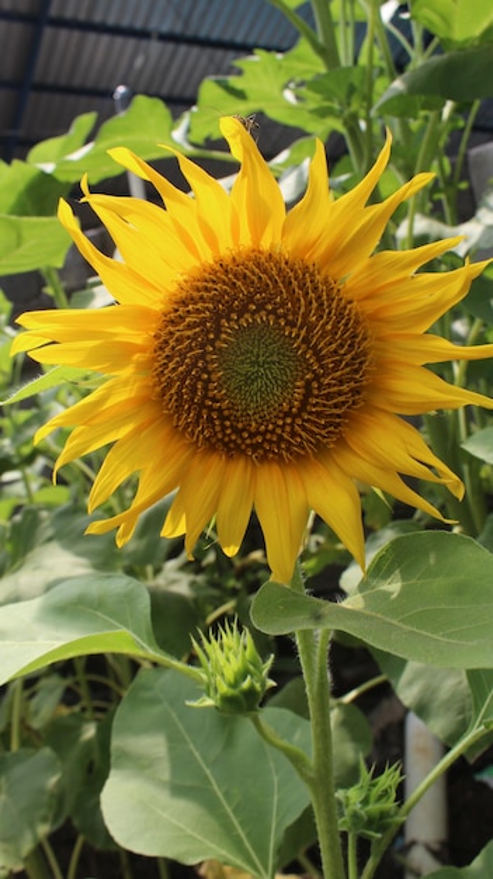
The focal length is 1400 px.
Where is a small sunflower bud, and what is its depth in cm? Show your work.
Position in the image: (232, 671)
Endpoints: (226, 622), (242, 714)
Apparent span = √((242 - 226)² + (714 - 622)²) = 93 px
Real span ≈ 3.6 cm
Depth = focal length · real span / apparent span = 1400 · 3.6 / 93 = 54.2 cm
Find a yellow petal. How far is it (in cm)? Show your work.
Position in the image: (253, 190)
Endpoints: (232, 117), (267, 246)
Apparent span = √((267 - 232)² + (246 - 117)²) = 134 px
Real span ≈ 5.1 cm
Depth = focal length · real span / apparent span = 1400 · 5.1 / 134 = 53.3 cm
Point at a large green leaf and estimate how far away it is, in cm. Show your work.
Position in the image: (200, 778)
Endpoints: (114, 728), (285, 829)
Apparent span = √((285 - 114)² + (829 - 728)²) = 199 px
Real span ≈ 9.2 cm
Depth = focal length · real span / apparent span = 1400 · 9.2 / 199 = 64.7 cm
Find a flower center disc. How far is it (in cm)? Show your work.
Position in the image: (259, 357)
Endpoints: (158, 334), (365, 379)
Apparent span = √((365 - 158)² + (379 - 334)²) = 212 px
Real span ≈ 8.4 cm
Depth = focal length · real span / apparent span = 1400 · 8.4 / 212 = 55.5 cm
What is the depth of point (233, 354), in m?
0.555
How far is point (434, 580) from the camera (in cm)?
51.2
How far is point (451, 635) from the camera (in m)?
0.482
